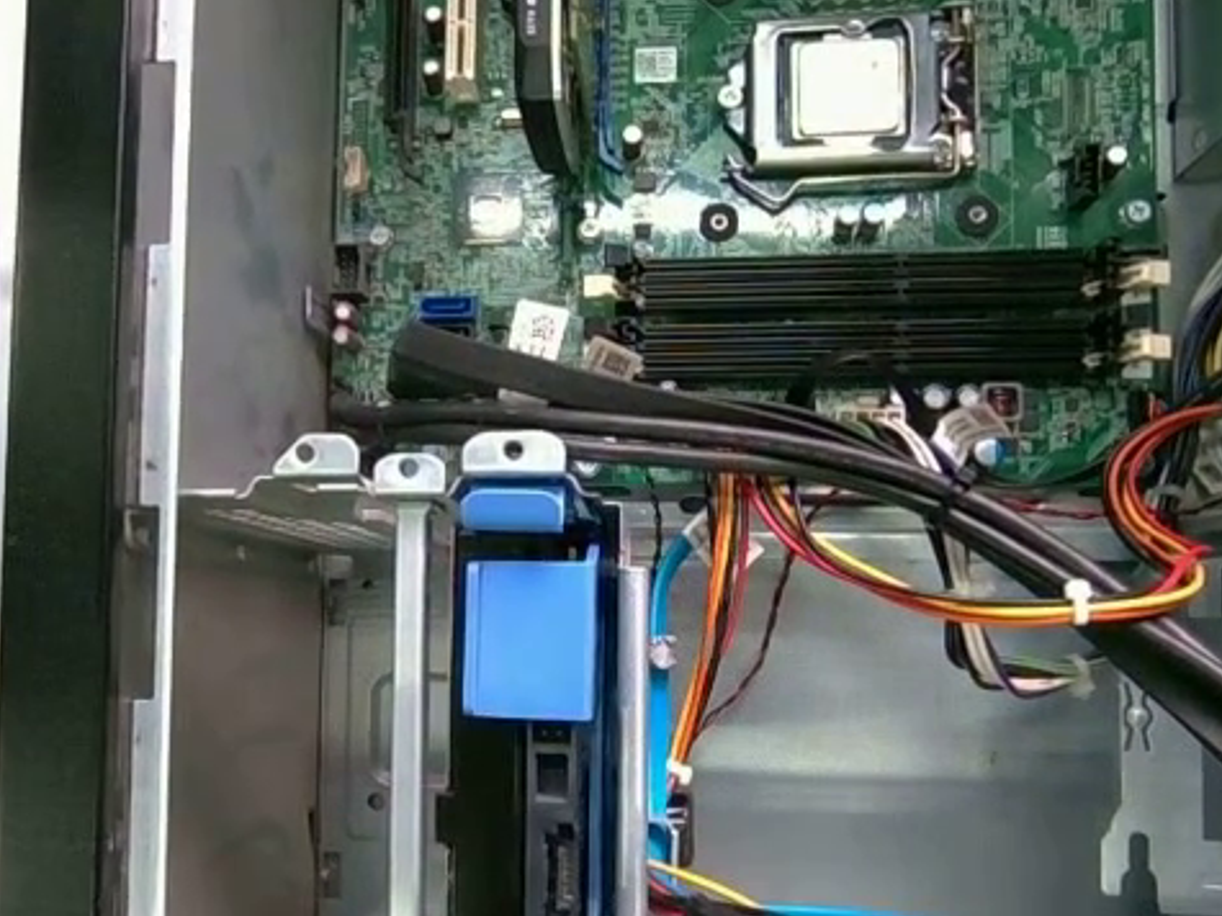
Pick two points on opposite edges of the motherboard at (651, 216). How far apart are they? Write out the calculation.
True size ≈ 24.2 cm
Edge pixels: (338, 216), (1156, 216)
Size in pixels = 1156 − 338 = 818 px
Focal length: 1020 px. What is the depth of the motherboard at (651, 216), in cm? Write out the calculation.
Distance from the camera = focal length × true size / size in pixels = 1020 × 24.2 / 818 = 30.2 cm
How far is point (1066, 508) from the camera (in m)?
0.292
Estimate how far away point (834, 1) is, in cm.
30.5
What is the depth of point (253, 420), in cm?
26.1
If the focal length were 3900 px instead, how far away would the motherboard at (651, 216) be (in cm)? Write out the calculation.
Distance from the camera = focal length × true size / size in pixels = 3900 × 24.2 / 818 = 115.4 cm
